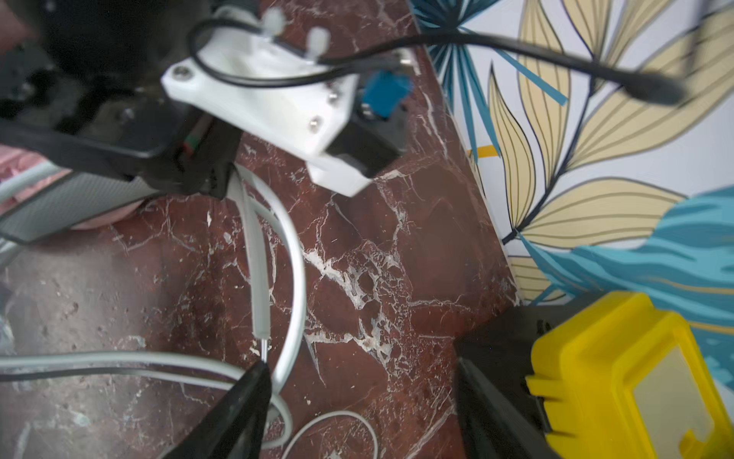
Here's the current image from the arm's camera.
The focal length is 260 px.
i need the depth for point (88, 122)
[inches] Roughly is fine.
Maybe 3 inches.
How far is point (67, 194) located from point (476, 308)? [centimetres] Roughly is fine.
Best guess: 44 centimetres.
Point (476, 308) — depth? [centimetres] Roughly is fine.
Roughly 39 centimetres from the viewpoint.
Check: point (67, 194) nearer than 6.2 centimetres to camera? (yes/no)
No.
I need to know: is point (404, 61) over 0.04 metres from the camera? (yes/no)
Yes.
